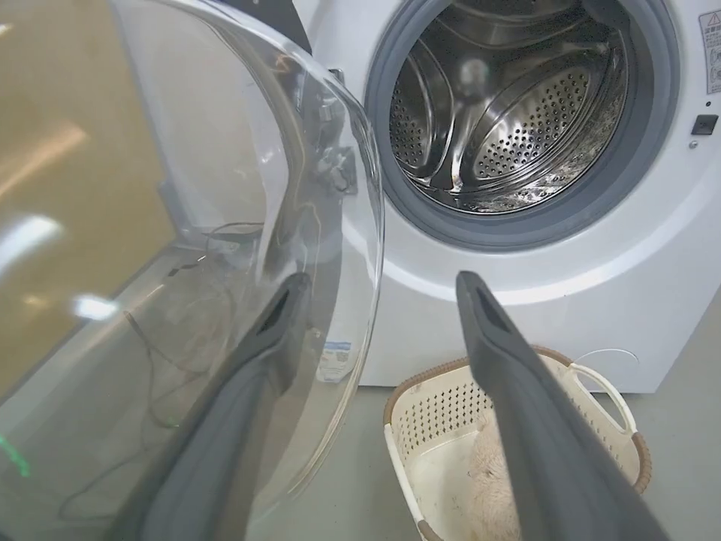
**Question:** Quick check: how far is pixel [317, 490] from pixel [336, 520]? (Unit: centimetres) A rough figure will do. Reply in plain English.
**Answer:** Measured in 3D, the distance from pixel [317, 490] to pixel [336, 520] is 6 centimetres.

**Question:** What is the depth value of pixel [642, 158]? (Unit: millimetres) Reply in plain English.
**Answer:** Pixel [642, 158] lies at roughly 390 millimetres from the camera.

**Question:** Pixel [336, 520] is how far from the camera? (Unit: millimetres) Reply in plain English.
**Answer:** The depth of pixel [336, 520] is 541 millimetres.

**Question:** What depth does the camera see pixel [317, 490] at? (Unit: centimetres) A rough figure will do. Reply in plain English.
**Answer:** Looking through the camera, pixel [317, 490] is about 58 centimetres away.

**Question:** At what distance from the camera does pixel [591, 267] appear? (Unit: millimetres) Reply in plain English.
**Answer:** Pixel [591, 267] lies at roughly 482 millimetres from the camera.

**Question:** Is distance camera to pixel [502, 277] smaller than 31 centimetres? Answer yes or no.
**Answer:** No

